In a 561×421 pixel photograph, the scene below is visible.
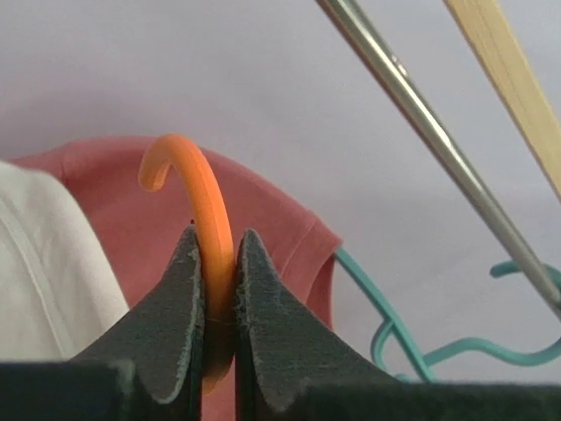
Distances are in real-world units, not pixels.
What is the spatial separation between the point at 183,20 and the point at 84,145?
10.3 centimetres

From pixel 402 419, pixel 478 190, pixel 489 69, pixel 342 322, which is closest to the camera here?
pixel 402 419

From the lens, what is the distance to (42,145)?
44.8 centimetres

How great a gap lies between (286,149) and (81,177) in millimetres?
176

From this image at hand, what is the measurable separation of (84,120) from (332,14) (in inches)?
11.35

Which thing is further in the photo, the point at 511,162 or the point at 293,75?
the point at 511,162

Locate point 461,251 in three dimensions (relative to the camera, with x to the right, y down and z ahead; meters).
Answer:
(0.163, 0.036, 0.616)

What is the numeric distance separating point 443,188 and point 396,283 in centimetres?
11.5

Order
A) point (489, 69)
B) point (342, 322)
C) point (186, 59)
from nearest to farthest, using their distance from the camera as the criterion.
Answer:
1. point (489, 69)
2. point (186, 59)
3. point (342, 322)

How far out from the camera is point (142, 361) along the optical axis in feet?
0.26

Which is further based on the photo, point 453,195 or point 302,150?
point 453,195

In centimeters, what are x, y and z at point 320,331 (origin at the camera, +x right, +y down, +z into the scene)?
(0.5, 1.7, 9.3)

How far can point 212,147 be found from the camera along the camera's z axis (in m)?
0.48

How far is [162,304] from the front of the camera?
0.333ft

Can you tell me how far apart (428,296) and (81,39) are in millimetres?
412

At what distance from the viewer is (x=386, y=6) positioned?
42.8 cm

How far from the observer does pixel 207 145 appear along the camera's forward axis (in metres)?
0.48

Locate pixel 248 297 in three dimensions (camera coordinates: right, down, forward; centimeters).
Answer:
(-0.5, 1.4, 10.6)

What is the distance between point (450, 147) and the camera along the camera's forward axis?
244 millimetres

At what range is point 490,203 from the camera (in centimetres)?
27.5

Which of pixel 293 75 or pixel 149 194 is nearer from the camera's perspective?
pixel 149 194

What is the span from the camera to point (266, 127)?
1.570 ft

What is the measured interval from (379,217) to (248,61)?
19.7cm
